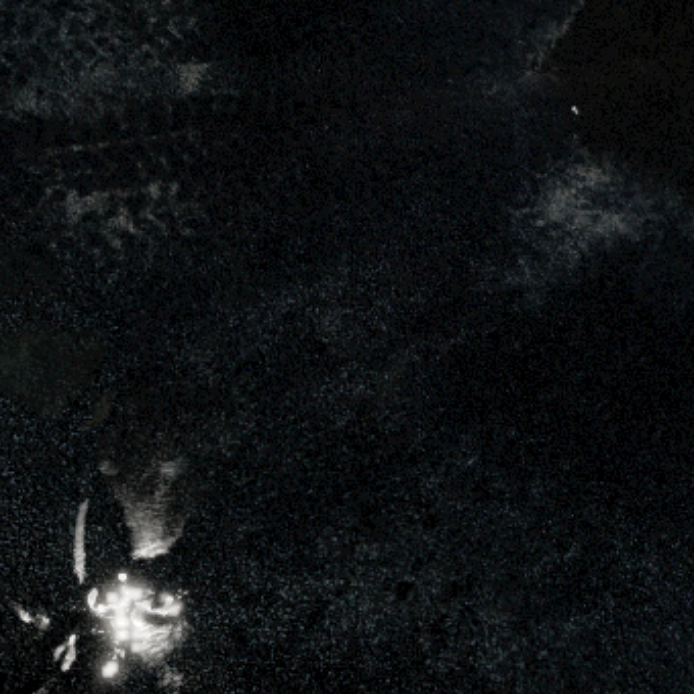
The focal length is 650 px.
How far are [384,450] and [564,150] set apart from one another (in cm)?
225

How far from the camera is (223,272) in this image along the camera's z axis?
2.99m

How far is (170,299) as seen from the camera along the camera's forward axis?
2.89 metres

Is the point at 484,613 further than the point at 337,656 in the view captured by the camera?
Yes

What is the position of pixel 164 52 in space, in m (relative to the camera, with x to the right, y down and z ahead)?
(-0.93, -1.52, 3.28)

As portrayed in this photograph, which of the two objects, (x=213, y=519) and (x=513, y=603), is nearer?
(x=213, y=519)

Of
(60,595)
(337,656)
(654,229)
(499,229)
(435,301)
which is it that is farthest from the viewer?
(654,229)

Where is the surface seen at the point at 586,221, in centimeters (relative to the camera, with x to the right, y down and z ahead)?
(144, -75, 371)

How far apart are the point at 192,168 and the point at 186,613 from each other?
1.87m

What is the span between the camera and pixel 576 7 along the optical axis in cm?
440

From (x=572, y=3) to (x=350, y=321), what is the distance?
3.23 m

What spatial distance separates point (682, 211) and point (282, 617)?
3.33m

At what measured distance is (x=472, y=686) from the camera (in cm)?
272

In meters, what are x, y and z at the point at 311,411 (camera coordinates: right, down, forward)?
(-0.14, 0.25, 2.90)

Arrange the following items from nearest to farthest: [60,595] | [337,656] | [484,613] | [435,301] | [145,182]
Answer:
[60,595], [337,656], [484,613], [145,182], [435,301]

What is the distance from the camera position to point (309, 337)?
2999mm

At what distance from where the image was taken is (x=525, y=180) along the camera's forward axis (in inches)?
145

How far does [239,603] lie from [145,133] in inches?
81.8

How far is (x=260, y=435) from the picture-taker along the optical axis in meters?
2.81

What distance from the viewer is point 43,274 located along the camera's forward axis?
2.78m

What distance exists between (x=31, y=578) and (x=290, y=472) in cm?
93

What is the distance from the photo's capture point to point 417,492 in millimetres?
2907

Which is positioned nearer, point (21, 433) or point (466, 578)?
point (21, 433)
